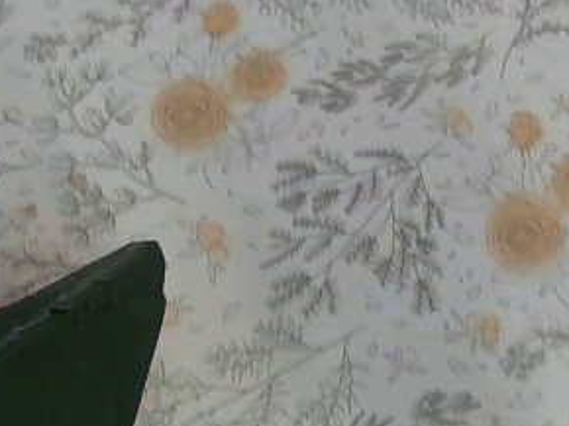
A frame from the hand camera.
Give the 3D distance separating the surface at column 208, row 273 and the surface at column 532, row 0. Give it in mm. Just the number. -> 228
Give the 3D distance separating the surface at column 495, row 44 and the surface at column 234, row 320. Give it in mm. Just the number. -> 200
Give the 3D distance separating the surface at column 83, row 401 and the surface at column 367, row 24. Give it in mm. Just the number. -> 328
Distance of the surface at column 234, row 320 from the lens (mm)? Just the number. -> 379
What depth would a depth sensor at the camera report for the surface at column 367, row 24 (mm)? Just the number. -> 409
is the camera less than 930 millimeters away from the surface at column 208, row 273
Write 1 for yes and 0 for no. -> 1
